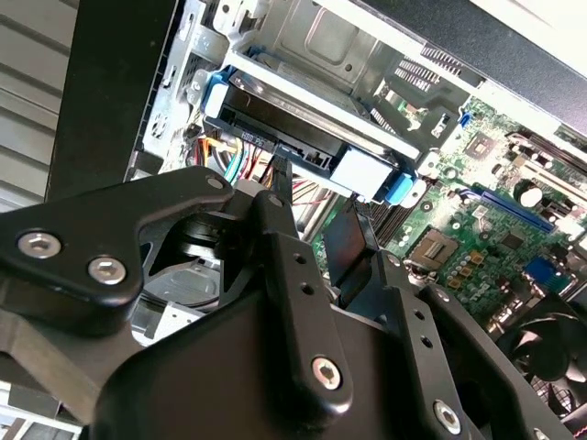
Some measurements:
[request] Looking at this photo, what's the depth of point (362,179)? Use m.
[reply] Somewhere near 0.195 m.
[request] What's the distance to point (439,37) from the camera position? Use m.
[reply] 0.145 m from the camera.
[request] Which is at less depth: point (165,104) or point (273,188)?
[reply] Should be point (273,188).
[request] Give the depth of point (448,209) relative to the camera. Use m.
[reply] Depth: 0.361 m.
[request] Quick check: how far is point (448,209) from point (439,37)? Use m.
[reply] That's roughly 0.245 m.
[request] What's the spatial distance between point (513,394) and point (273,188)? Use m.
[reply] Somewhere around 0.091 m.
